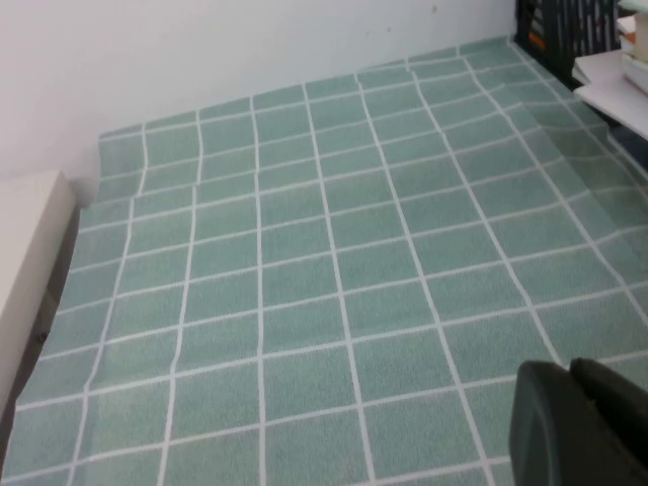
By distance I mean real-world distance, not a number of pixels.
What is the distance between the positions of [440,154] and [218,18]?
23.5cm

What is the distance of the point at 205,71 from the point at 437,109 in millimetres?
218

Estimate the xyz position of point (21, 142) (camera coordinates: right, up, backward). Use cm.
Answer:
(-28.6, 10.1, -58.6)

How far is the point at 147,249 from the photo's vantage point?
45.0 cm

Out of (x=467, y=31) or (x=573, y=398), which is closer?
(x=573, y=398)

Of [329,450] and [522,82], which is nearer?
[329,450]

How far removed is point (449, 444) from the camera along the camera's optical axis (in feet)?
0.94

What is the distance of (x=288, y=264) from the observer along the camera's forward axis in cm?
40.7

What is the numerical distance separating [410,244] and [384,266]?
2.5 centimetres

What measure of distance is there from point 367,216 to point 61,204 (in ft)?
0.99

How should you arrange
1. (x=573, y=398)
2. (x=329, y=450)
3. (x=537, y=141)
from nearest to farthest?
(x=573, y=398) < (x=329, y=450) < (x=537, y=141)

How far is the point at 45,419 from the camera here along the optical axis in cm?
34.7

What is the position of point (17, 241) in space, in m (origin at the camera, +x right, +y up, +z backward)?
(-0.249, 0.007, -0.502)

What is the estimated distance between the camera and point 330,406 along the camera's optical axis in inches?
12.43

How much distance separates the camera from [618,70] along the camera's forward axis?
303 mm

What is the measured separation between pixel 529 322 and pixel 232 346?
16.7 centimetres

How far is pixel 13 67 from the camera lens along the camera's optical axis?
538 millimetres

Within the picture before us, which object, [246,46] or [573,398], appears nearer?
[573,398]

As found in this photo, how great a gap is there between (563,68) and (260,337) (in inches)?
13.68

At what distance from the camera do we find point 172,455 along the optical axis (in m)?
0.31

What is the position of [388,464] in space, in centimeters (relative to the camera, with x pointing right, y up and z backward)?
(2.9, -9.9, -28.6)

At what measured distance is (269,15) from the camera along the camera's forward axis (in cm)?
55.1

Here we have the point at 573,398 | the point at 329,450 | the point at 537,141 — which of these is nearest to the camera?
the point at 573,398
